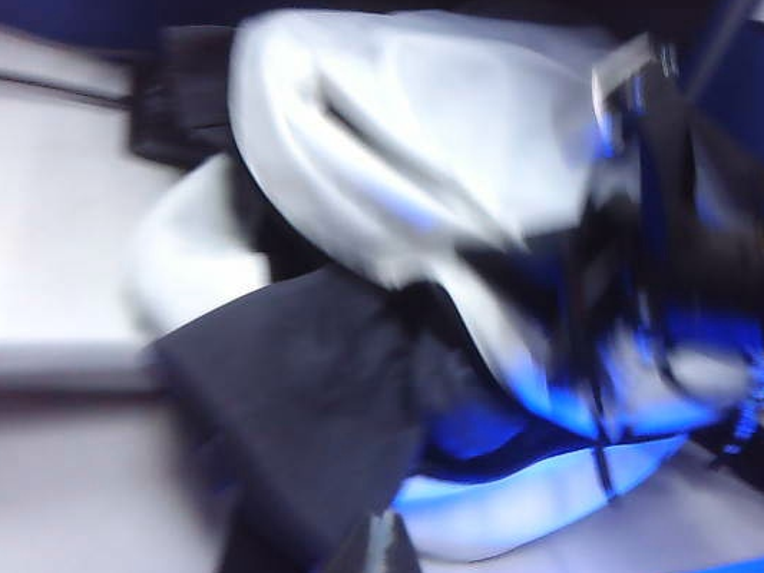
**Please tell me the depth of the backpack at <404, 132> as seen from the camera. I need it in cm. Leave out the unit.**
30.6

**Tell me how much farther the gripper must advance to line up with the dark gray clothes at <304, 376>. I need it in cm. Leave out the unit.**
14.6

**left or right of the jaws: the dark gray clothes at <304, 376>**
left

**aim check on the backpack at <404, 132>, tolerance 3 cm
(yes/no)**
Yes.

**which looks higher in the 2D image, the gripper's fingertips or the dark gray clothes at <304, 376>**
The dark gray clothes at <304, 376>.

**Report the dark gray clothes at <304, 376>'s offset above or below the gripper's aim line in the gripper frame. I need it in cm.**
down 9.1

